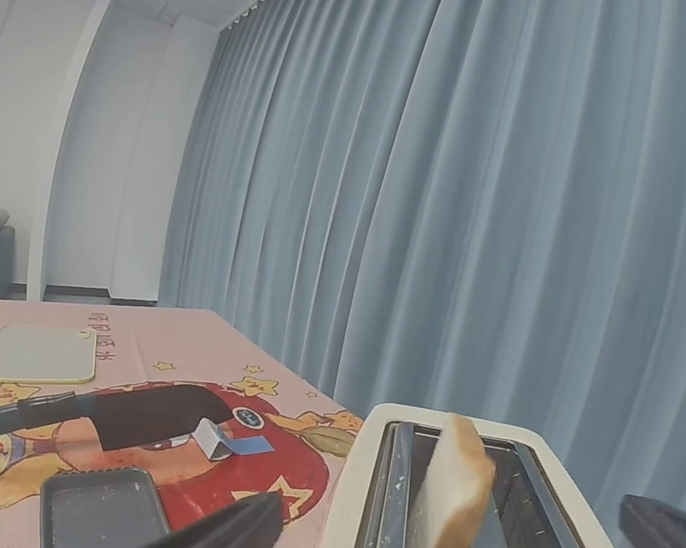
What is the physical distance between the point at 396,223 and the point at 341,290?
1.060 ft

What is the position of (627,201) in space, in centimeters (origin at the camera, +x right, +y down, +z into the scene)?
(62.9, -18.6, 68.4)

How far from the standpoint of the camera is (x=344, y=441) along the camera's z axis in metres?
0.49

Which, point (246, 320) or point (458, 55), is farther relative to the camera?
point (246, 320)

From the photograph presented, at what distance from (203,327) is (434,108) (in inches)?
38.14

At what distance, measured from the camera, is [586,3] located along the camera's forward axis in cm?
80.2

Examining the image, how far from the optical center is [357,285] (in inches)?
51.16

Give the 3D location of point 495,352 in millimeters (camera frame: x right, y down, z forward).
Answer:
(394, 208, 912)

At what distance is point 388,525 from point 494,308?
88.3 cm

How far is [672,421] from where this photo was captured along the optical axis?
524 mm

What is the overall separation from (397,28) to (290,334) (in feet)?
4.56

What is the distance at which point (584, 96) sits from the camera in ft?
2.55

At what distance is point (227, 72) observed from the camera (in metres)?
3.15

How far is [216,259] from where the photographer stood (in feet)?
8.38

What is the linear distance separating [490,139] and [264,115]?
5.376 feet

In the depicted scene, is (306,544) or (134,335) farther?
(134,335)

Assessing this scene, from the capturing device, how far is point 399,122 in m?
1.29

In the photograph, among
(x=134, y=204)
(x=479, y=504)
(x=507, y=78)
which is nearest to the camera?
(x=479, y=504)

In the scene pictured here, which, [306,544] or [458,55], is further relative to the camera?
[458,55]

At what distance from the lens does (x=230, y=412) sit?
1.521ft

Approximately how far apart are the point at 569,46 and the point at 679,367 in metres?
0.90

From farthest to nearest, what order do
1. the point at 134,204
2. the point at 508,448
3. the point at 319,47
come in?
the point at 134,204 → the point at 319,47 → the point at 508,448

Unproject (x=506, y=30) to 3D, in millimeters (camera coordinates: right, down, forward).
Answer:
(474, -811, 1029)
